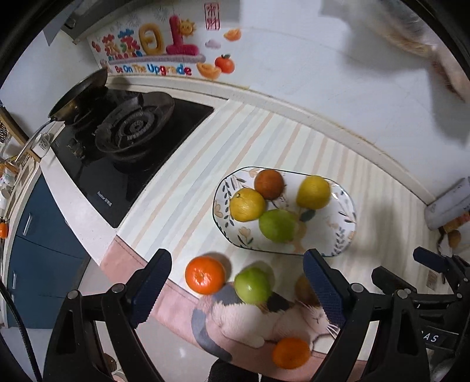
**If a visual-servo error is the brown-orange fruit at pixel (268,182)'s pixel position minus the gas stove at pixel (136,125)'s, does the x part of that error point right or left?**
right

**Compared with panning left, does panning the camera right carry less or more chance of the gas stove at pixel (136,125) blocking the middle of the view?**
less

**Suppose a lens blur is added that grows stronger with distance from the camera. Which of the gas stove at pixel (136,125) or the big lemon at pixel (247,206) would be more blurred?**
the gas stove

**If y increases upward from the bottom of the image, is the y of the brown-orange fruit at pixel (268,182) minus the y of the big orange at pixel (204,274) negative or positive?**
positive

